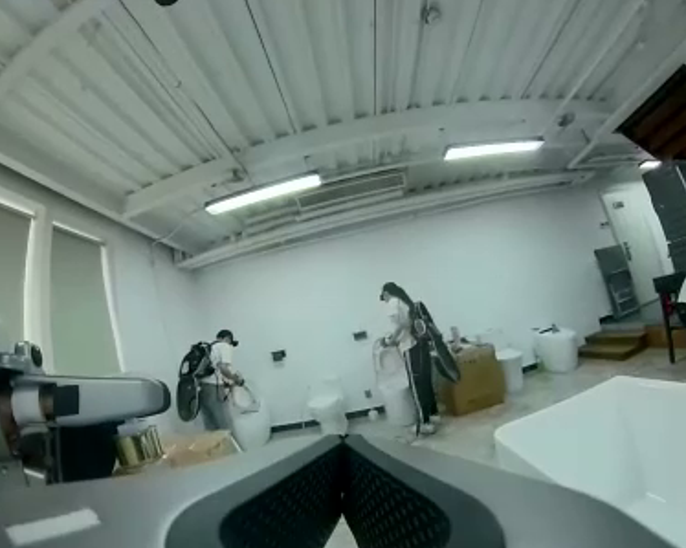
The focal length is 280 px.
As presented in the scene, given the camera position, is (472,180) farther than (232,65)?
Yes

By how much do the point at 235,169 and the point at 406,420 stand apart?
2.845 meters

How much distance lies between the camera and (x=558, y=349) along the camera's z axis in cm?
273.4

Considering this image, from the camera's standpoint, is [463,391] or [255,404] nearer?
[463,391]

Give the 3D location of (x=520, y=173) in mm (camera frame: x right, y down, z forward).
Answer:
(2570, -1526, 3585)

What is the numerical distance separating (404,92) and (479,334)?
276.5cm

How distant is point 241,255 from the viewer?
3853mm

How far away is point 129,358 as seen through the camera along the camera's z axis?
2223 millimetres

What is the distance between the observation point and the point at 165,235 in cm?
307.5

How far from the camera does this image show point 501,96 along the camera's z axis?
220.3cm

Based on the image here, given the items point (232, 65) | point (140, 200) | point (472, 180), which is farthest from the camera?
point (472, 180)

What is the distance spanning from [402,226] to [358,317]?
4.532 ft

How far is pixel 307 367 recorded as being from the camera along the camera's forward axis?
3412 millimetres

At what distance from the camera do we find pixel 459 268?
353.4cm

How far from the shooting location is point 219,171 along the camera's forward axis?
7.626ft

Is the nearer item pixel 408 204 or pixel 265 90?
pixel 265 90

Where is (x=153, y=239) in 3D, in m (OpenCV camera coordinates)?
(-2.377, -0.476, 3.118)

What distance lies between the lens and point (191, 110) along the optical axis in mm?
1793

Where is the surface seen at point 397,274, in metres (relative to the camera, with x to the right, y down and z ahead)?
(0.707, -0.006, 3.592)

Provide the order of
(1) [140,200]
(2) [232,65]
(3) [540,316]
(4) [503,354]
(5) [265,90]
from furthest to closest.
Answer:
(3) [540,316], (4) [503,354], (1) [140,200], (5) [265,90], (2) [232,65]

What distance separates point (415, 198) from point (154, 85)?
2824 millimetres

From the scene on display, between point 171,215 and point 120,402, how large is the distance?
11.547ft

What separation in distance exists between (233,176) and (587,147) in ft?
13.224
